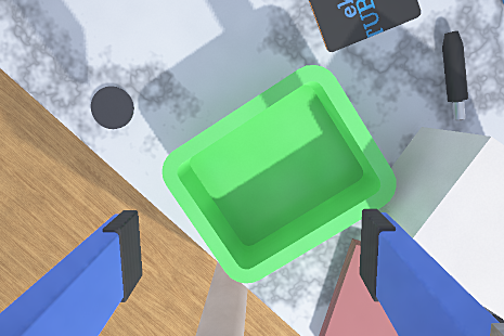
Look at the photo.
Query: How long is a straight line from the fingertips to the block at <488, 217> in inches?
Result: 3.8 inches
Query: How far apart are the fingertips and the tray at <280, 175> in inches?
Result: 2.7 inches
